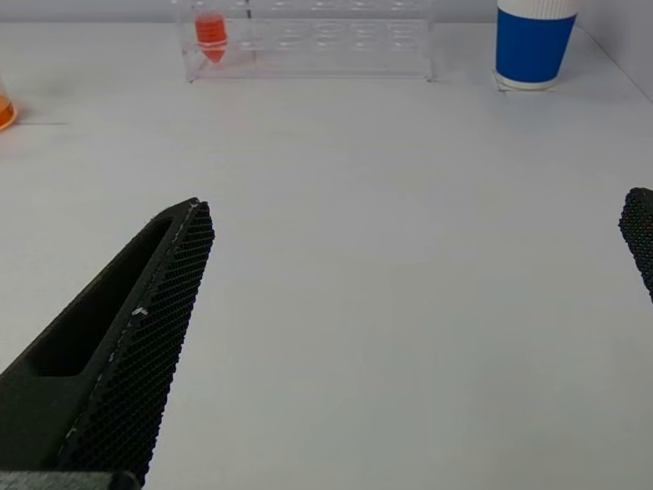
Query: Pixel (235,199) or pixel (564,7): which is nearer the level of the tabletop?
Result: Pixel (235,199) is lower.
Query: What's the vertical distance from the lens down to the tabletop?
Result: It's 0.212 m up.
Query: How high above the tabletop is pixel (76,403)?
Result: It's 0.150 m up.
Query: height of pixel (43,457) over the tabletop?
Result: Its height is 0.151 m.
